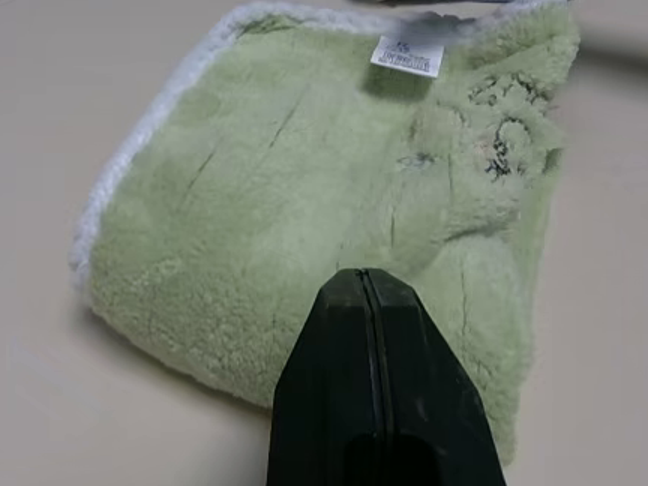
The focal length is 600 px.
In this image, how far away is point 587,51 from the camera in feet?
1.21

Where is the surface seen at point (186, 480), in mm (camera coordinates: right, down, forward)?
(-37, 65, 161)

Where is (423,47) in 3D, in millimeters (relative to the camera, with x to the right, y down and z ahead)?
(37, -73, 219)

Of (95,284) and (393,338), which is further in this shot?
(95,284)

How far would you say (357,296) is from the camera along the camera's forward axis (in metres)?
0.10

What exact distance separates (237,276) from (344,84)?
9.5 cm

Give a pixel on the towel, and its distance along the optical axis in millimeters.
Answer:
(335, 210), 178 millimeters

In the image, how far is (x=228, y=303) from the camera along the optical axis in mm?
165

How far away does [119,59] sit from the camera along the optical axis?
0.34m

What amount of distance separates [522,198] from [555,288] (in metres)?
0.06

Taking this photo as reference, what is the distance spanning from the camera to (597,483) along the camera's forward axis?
0.17 m

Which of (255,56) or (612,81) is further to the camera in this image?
(612,81)

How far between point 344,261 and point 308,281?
0.038ft

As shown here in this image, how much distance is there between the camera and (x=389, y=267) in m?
0.15

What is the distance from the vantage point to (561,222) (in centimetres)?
25.3

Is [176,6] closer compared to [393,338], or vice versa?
[393,338]

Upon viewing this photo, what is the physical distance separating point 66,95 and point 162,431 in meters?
0.21

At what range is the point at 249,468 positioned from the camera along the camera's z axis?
0.541 feet
